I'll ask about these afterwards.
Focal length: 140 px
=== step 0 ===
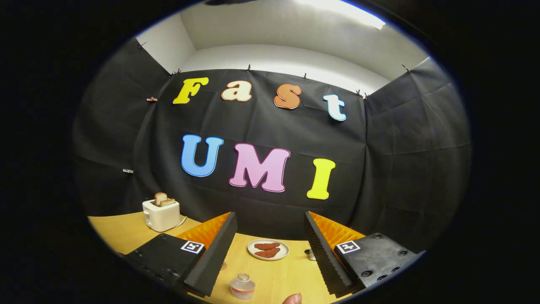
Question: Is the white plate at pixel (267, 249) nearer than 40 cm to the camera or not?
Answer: No.

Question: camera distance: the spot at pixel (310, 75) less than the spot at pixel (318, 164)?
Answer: No.

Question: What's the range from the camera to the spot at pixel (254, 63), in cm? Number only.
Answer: 109.5

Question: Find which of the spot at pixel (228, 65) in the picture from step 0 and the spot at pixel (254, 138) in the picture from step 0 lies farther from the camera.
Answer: spot at pixel (228, 65) in the picture from step 0

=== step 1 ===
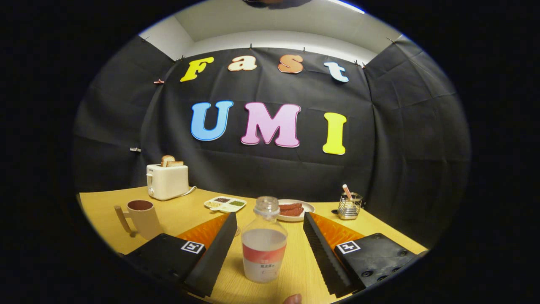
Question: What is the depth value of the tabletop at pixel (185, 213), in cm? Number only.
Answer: 37.0

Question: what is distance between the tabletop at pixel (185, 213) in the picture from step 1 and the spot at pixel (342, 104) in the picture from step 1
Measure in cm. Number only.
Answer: 108.4

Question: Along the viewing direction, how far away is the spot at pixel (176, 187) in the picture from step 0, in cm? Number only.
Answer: 80.0

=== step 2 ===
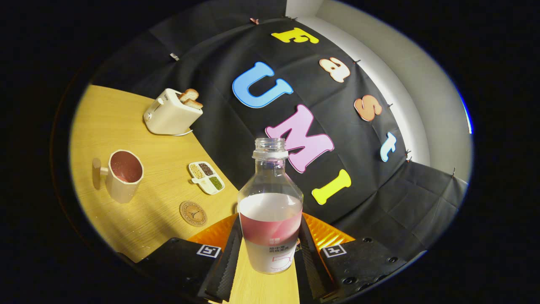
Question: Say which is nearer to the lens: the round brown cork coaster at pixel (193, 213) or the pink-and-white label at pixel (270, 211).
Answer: pink-and-white label

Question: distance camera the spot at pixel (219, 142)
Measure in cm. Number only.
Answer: 75.8

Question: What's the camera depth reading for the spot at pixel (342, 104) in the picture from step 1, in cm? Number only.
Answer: 80.0

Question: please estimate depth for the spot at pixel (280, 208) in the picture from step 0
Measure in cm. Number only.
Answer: 78.1

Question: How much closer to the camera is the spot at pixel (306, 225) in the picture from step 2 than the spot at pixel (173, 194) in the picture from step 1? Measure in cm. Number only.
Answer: 39.3

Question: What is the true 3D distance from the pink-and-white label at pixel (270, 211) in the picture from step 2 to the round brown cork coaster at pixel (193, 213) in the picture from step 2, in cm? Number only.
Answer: 31.5

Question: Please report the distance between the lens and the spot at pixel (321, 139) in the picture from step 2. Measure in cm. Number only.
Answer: 76.8

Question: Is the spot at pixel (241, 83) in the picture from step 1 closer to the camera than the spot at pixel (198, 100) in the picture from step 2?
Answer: No.

